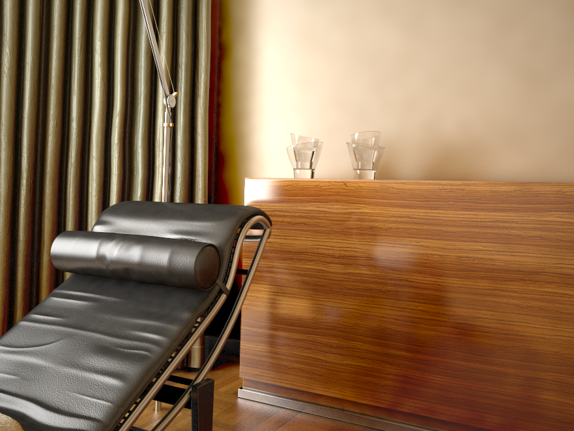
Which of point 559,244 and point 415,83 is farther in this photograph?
point 415,83

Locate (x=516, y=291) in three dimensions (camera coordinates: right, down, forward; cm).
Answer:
(74, 24, 189)

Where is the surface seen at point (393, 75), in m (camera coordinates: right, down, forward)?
(0.47, -0.61, 2.50)

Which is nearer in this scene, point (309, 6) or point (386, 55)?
point (386, 55)

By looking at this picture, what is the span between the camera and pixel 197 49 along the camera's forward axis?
271 cm

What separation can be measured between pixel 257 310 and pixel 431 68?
49.3 inches

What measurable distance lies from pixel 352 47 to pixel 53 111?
138cm

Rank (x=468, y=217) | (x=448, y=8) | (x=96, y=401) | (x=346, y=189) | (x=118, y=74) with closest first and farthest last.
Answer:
(x=96, y=401)
(x=468, y=217)
(x=346, y=189)
(x=448, y=8)
(x=118, y=74)

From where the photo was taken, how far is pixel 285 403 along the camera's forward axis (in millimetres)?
2311

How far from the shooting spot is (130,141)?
2.67m

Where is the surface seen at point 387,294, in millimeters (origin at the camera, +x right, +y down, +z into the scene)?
(361, 280, 2094)

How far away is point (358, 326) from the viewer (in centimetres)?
215

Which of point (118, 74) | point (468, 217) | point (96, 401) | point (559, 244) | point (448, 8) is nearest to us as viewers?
point (96, 401)

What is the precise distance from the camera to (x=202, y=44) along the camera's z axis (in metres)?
2.69

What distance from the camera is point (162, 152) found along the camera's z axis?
8.68 feet

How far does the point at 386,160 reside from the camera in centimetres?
253

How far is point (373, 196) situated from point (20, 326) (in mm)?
1226

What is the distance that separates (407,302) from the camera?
6.76ft

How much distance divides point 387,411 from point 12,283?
1.69 metres

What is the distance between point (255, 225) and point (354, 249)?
16.9 inches

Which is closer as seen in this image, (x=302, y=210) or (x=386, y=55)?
(x=302, y=210)

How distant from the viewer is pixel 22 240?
2516 mm

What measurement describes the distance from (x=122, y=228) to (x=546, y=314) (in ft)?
4.52
